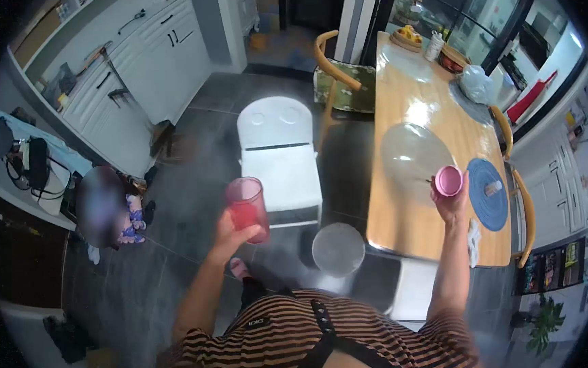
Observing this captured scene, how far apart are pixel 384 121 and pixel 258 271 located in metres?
1.036

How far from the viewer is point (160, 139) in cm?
126.3

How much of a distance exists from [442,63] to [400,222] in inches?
41.11

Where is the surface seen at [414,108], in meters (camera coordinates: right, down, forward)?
(0.518, -0.326, 0.757)

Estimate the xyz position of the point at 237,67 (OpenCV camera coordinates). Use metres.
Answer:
(-0.503, -1.035, 1.624)

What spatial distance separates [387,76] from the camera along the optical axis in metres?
0.827

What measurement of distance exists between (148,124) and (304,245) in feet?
4.128

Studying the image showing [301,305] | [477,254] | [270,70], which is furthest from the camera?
[270,70]

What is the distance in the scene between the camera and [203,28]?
4.163 feet

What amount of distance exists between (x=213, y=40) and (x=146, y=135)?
38.24 inches

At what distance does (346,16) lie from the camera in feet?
3.356

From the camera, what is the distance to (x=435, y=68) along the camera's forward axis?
893 millimetres

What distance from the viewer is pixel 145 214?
1248 millimetres

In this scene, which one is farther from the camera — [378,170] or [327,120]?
[327,120]

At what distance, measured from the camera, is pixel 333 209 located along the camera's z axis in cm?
116.1

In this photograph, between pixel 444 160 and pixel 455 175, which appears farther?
pixel 444 160

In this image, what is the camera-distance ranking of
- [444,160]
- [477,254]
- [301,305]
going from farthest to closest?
[444,160] → [477,254] → [301,305]

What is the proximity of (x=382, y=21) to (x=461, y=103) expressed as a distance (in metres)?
0.760

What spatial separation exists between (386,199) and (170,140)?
1522mm

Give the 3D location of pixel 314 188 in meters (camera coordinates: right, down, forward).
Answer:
(0.081, 0.019, 0.838)

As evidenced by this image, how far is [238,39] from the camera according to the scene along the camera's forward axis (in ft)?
4.771

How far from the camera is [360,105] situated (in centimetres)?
114.0

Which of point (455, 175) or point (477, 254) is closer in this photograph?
point (455, 175)
